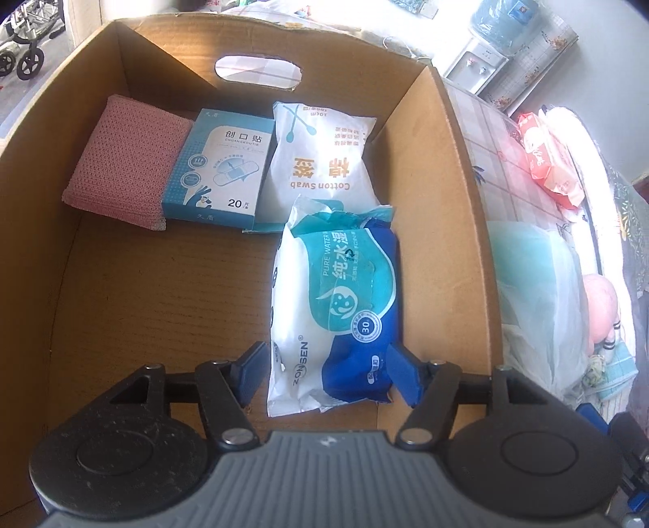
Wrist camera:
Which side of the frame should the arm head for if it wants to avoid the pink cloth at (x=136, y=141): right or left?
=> right
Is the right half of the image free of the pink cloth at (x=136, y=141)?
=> yes
